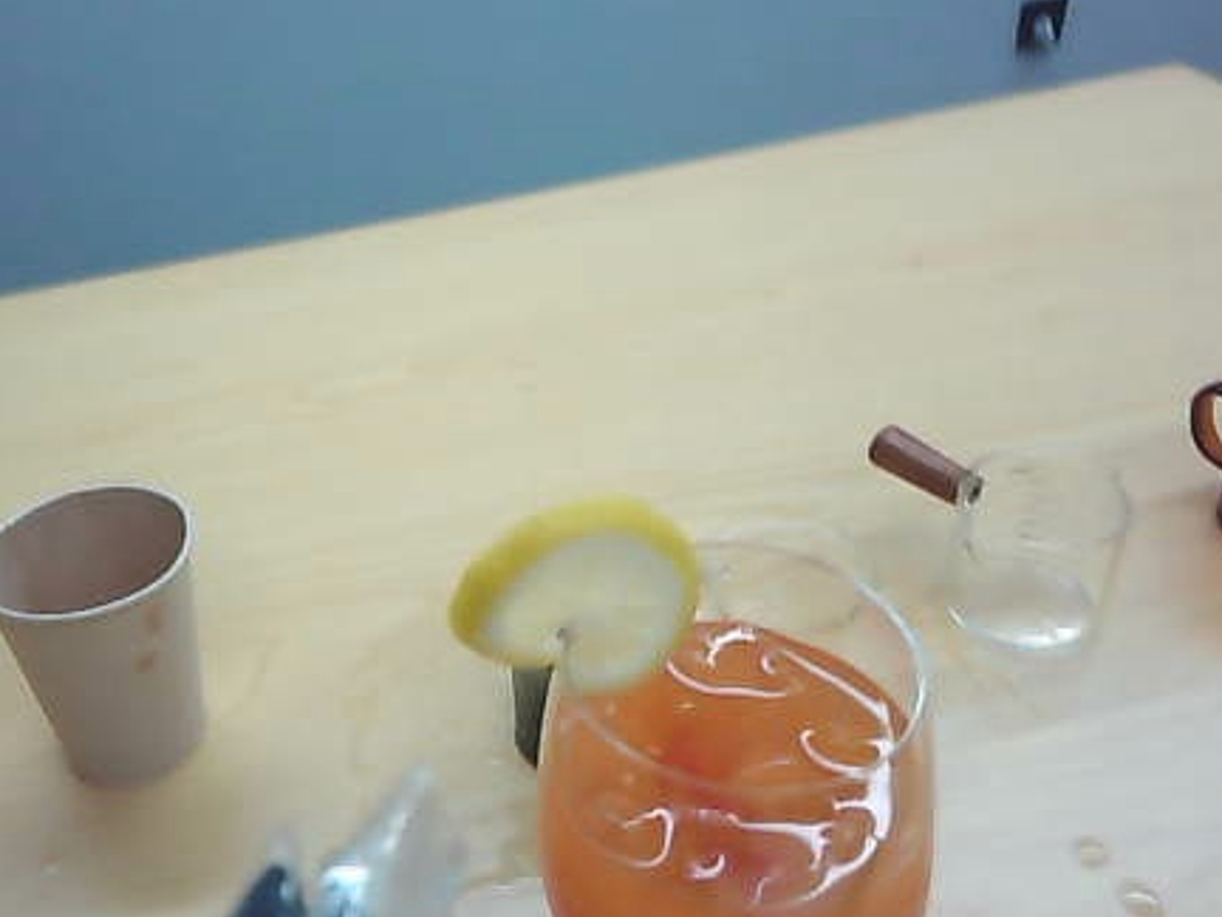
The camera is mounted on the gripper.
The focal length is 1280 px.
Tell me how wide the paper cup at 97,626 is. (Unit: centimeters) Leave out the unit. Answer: 6.5
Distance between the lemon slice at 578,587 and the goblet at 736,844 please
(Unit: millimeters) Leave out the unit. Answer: 53
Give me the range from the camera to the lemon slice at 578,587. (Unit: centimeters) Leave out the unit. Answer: 24.6
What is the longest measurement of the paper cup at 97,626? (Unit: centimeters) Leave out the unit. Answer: 10.9
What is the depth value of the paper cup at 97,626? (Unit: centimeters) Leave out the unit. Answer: 42.8
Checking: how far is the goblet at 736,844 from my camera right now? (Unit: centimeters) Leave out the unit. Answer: 22.5
